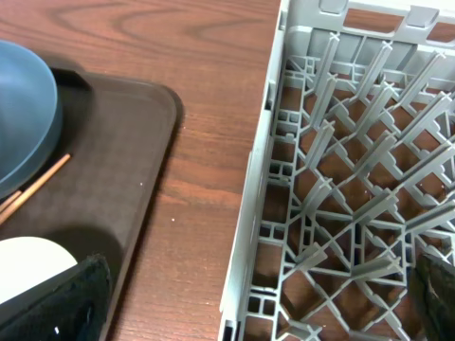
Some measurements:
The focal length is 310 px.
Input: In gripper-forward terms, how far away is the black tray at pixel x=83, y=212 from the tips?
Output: ~0.192 metres
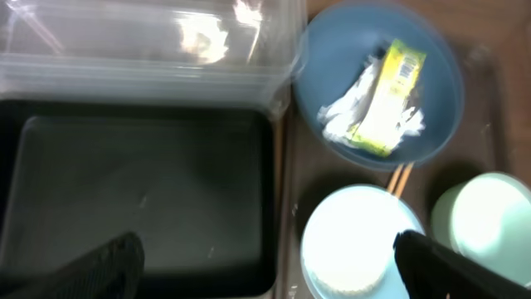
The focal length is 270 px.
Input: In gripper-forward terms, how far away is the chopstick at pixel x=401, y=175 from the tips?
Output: ~0.214 metres
